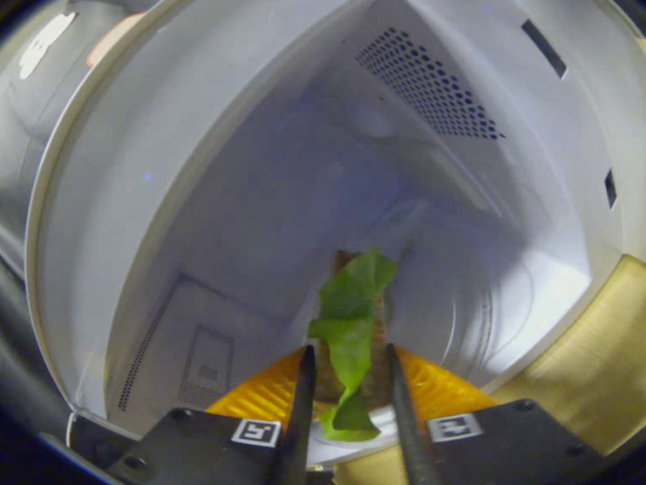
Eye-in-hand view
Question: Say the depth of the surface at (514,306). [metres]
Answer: Roughly 0.135 metres from the viewpoint.

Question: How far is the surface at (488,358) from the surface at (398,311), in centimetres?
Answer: It's about 8.8 centimetres.

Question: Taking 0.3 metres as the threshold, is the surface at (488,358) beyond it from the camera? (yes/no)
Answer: No.

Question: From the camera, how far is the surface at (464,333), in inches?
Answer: Maybe 6.0 inches.

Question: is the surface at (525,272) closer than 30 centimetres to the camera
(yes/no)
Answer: Yes.

